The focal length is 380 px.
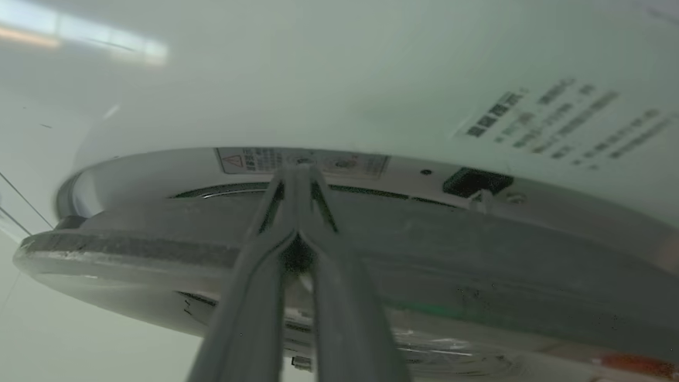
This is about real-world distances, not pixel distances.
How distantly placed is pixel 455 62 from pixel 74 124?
0.141m

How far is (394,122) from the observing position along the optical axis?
0.391 feet

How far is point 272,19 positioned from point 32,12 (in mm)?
69

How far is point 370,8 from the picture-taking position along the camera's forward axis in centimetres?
8.7

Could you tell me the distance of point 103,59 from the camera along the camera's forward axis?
0.106m

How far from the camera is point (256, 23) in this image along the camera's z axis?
0.092 metres

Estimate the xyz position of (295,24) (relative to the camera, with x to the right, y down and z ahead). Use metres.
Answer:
(-0.011, -0.041, 0.091)

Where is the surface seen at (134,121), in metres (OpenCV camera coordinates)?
(-0.077, -0.026, 0.133)

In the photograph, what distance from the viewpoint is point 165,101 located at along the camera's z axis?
0.399 ft

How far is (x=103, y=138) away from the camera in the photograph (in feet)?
0.475

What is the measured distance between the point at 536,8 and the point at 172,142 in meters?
0.124

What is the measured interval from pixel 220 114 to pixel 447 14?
0.253ft

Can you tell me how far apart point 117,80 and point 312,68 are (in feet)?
0.216

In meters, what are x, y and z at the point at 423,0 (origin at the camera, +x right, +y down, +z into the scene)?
(0.019, -0.043, 0.085)

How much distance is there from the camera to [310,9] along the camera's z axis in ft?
0.286

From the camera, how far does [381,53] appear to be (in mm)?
97

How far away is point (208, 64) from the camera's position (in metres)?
0.105

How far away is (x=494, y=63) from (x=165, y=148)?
0.392 ft
